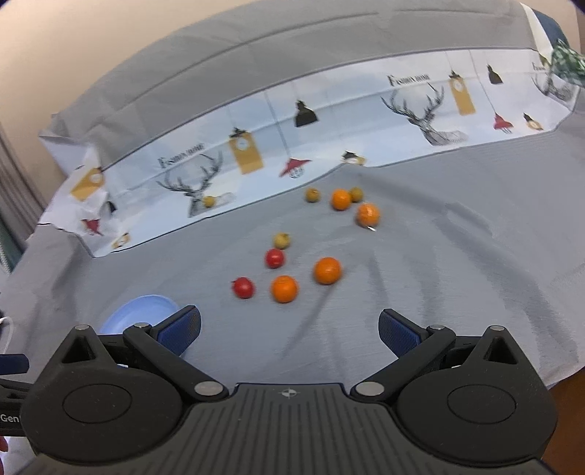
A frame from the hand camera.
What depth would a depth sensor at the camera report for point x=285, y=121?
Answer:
Approx. 60.4 centimetres.
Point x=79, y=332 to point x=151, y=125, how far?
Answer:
Approx. 65.9 centimetres.
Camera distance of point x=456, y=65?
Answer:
Approx. 52.0 centimetres.
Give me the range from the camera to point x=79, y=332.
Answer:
Approx. 7.3 centimetres.
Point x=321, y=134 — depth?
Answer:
Approx. 62.0 centimetres.
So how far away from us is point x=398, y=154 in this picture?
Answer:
Approx. 55.9 centimetres.
